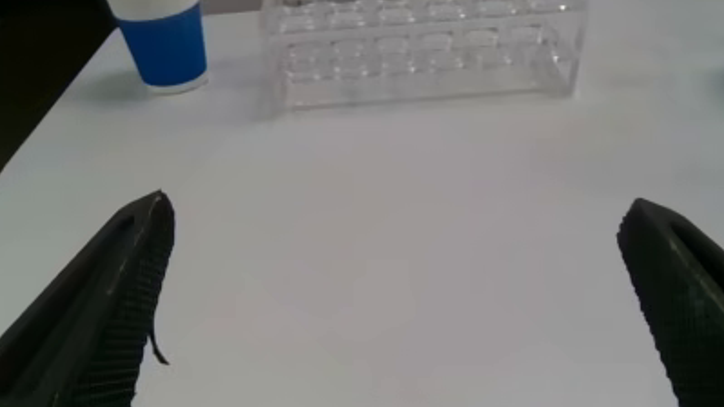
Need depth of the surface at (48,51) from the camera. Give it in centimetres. 262.5 cm
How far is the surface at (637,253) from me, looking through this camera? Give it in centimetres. 11.8 cm
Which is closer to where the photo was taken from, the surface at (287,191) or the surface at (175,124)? the surface at (287,191)
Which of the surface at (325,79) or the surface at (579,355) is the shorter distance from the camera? the surface at (579,355)
